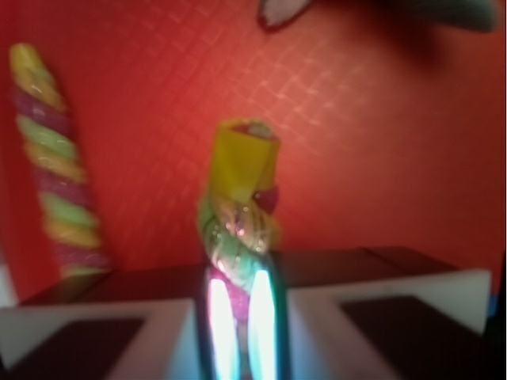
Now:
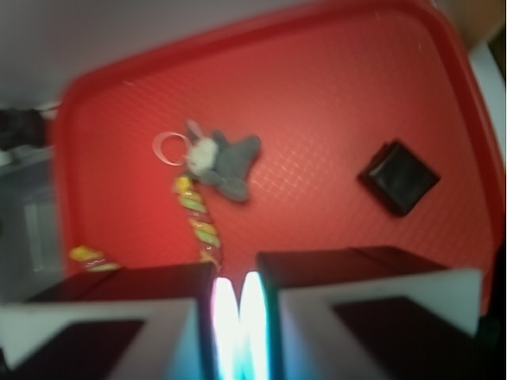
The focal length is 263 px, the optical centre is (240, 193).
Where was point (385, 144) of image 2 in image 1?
out of view
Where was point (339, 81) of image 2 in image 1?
out of view
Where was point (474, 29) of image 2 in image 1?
out of view
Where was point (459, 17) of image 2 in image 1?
out of view
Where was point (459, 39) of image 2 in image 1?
out of view
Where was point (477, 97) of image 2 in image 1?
out of view
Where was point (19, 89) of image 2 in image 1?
out of view
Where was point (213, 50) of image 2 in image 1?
out of view
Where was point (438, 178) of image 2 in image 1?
out of view
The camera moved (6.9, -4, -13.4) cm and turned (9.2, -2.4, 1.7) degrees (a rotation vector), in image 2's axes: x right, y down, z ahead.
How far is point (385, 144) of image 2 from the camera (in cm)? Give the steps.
Match in image 1: out of view, so can't triangulate
Depth ≈ 22.7 cm
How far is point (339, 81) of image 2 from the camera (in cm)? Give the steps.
Match in image 1: out of view, so can't triangulate
Depth ≈ 23.8 cm
